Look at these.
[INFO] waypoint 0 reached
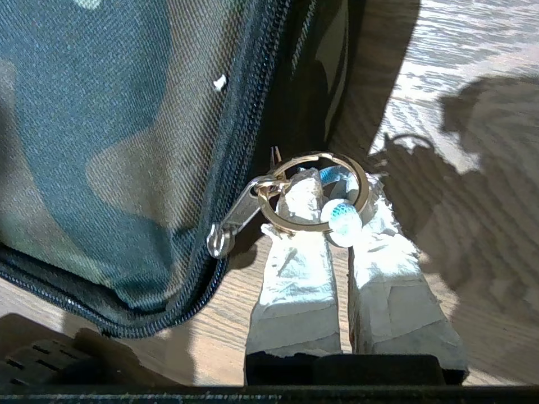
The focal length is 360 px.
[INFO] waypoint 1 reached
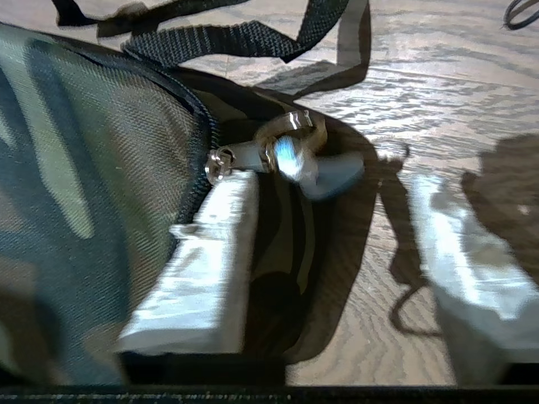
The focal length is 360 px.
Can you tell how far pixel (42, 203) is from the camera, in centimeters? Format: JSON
{"value_cm": 17.0}
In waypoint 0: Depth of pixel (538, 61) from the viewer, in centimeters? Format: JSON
{"value_cm": 21.4}
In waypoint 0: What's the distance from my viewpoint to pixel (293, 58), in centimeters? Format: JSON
{"value_cm": 12.8}
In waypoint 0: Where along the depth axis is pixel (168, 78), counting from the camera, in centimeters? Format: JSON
{"value_cm": 12.5}
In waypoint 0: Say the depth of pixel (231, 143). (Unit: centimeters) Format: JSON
{"value_cm": 12.2}
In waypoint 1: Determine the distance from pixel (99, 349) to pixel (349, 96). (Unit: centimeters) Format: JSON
{"value_cm": 23.3}
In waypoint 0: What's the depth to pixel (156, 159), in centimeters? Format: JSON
{"value_cm": 13.8}
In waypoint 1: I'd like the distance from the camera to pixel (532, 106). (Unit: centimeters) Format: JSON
{"value_cm": 22.7}
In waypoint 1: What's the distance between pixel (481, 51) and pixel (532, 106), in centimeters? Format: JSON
{"value_cm": 5.1}
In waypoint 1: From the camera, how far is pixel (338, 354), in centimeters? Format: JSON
{"value_cm": 30.2}
